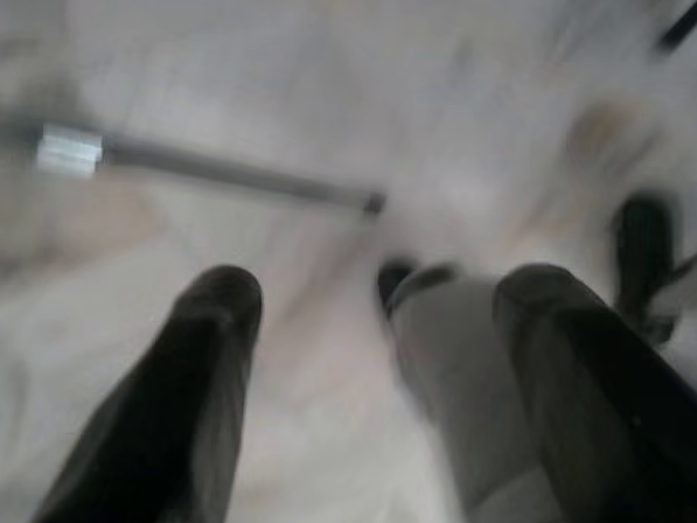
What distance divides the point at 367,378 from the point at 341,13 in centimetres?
45.8

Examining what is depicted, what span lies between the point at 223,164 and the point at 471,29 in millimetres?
333

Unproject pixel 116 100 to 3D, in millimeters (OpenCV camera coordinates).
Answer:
(-284, -196, 571)

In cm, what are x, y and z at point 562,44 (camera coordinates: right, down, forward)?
(25.4, -25.8, 56.1)

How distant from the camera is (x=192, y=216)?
0.583m

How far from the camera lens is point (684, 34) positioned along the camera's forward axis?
548mm

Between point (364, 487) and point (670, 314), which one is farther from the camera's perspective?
point (364, 487)

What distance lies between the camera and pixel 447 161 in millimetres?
579

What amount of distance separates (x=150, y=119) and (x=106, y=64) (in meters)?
0.085

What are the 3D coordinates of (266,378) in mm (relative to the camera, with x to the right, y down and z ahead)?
(-106, 153, 607)

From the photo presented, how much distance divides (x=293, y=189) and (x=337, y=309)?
0.161 metres

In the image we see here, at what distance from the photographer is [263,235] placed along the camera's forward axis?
58.4 cm

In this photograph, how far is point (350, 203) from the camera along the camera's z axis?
58.0 centimetres

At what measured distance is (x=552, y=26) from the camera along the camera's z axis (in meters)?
0.556

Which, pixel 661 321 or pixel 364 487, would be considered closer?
pixel 661 321

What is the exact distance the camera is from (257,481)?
24.65 inches

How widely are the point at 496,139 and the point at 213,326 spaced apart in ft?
1.853

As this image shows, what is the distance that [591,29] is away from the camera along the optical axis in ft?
1.833

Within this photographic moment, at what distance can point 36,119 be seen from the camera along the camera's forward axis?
580 mm

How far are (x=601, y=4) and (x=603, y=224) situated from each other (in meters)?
0.262
